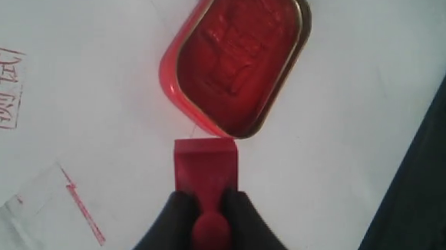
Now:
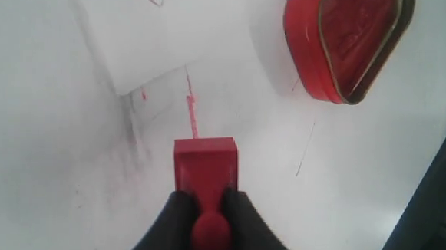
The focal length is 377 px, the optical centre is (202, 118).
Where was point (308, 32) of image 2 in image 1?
[177, 93]
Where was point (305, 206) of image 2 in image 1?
hidden
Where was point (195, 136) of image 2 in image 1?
[85, 214]
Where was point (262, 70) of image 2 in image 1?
[147, 134]
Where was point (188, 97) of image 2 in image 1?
[68, 186]
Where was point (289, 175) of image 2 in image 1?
hidden
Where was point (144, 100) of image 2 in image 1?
[21, 203]
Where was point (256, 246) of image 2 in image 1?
on the gripper
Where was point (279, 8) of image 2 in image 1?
[152, 76]
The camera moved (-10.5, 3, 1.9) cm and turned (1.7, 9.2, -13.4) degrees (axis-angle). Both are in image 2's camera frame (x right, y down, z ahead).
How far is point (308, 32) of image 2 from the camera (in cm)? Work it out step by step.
Same point in image 1: (177, 93)
Lens distortion: small
With the camera's turn undone = (177, 93) rotated by (-1.7, -9.2, 13.4) degrees = (121, 91)
Shift in x = 121 - 308 = -187 px
Pixels from centre = 121 - 202 = -81 px
Depth = (focal length * move right - pixels from centre * move ahead) / shift = (377 * (-10.5) - (-81) * 1.9) / (-187) = (-3958.5 - (-153.9)) / (-187) = -3804.6 / (-187) = 20.3 cm
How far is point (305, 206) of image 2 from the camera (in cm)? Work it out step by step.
Same point in image 1: hidden, so can't triangulate
Estimated depth ~ 24.8 cm
